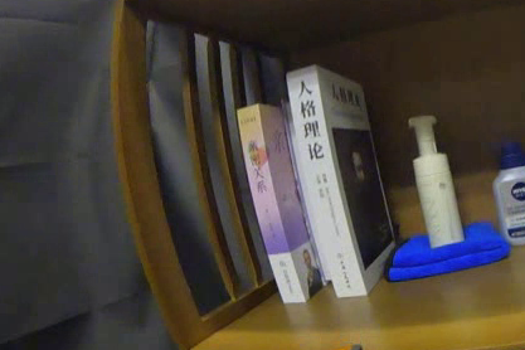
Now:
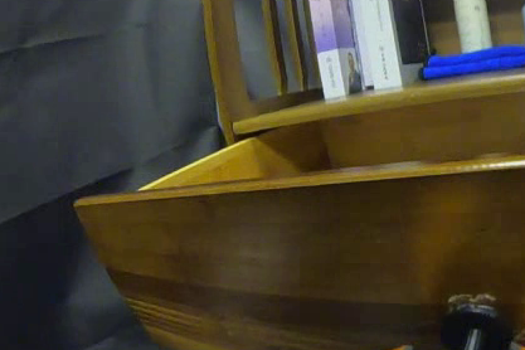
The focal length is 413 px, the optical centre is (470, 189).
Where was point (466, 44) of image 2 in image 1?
[433, 229]
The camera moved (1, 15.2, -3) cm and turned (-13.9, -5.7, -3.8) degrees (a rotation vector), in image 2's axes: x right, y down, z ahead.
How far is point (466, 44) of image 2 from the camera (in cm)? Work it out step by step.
In image 1: (433, 229)
Lens distortion: too large to triangulate
Depth ≈ 52.7 cm
